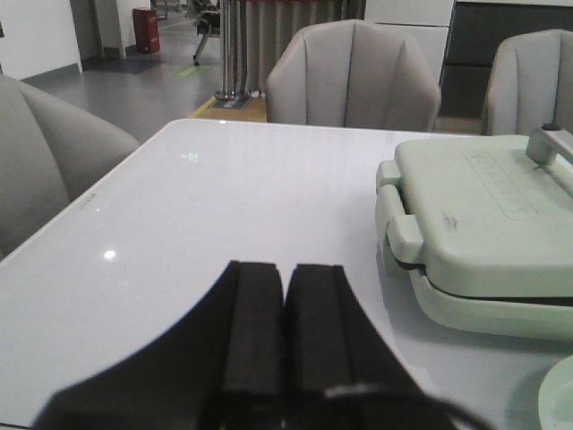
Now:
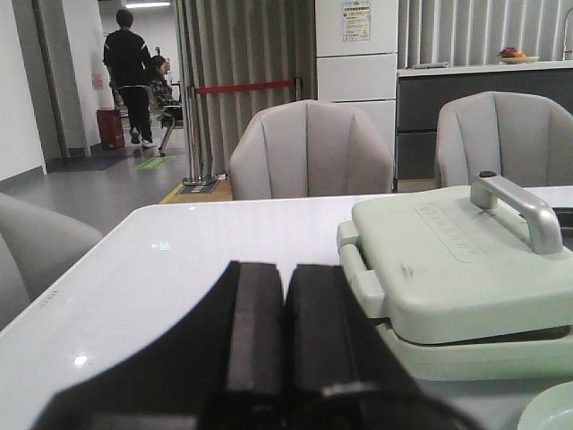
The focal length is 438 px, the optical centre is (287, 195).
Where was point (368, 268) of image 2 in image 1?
[408, 212]
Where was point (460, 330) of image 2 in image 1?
[498, 287]
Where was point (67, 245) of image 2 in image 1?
[104, 149]
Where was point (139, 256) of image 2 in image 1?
[173, 169]
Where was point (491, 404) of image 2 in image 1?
[513, 360]
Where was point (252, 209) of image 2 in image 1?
[288, 133]
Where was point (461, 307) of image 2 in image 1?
[504, 266]
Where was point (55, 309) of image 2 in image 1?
[92, 212]
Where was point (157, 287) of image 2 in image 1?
[190, 202]
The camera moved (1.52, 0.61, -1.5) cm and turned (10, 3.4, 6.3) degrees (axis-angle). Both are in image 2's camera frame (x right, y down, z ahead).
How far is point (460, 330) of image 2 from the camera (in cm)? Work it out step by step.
Match in image 1: (498, 287)
Lens distortion: small
Without the rotation = (498, 287) rotated by (-10, -3.4, -6.3) degrees = (489, 343)
Parallax in x = 489 - 460 = 29 px
Pixels from centre = 489 - 287 = 202 px
Depth = (focal length * move right - pixels from centre * move ahead) / parallax = (438 * 1.52 - 202 * (-1.5)) / 29 = (665.76 - (-303)) / 29 = 968.76 / 29 = 33.4 cm
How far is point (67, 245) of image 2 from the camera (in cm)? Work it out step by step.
Match in image 1: (104, 149)
Lens distortion: small
Without the rotation = (104, 149) rotated by (-10, -3.4, -6.3) degrees = (73, 248)
Parallax in x = 73 - 67 = 6 px, too small to triangulate
Estimated depth ~ 75.0 cm
